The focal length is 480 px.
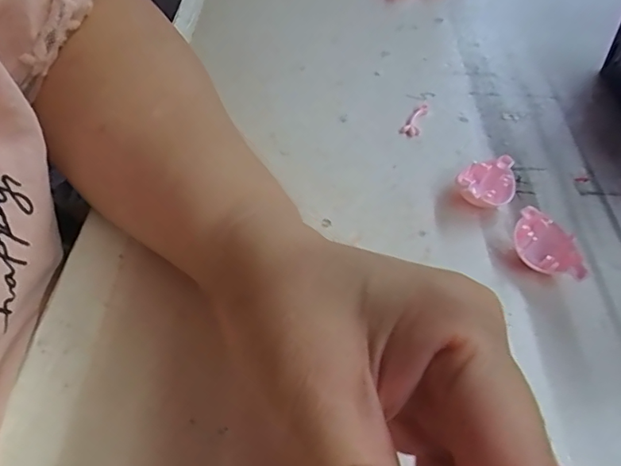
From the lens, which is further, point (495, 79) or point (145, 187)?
point (495, 79)

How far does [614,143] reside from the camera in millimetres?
302

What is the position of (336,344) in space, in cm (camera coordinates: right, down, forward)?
(0.6, 2.7, 11.6)

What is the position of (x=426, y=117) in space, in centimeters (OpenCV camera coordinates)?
(7.5, -7.4, 31.0)

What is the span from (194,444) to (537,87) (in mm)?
310

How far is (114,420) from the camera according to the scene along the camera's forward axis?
181mm

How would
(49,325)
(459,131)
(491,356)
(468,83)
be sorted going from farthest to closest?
(468,83)
(459,131)
(49,325)
(491,356)

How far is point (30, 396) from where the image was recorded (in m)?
0.186

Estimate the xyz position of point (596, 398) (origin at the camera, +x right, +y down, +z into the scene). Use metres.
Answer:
(0.117, 0.067, 0.197)

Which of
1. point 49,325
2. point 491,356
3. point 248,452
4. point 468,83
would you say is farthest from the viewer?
point 468,83

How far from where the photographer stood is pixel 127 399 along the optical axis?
186 mm

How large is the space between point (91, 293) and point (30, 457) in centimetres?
6.8

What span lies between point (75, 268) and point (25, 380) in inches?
2.09

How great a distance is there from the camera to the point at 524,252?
23.0cm

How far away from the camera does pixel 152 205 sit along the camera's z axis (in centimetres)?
17.9

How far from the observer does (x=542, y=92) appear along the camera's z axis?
334 mm

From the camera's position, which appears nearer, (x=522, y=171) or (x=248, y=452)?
(x=248, y=452)

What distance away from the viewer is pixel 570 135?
297 millimetres

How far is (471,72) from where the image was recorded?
0.347 m

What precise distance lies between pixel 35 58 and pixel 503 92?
11.05 inches

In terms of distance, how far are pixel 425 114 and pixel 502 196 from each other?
0.085 metres

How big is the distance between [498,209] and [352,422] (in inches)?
6.92

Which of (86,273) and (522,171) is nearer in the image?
(86,273)
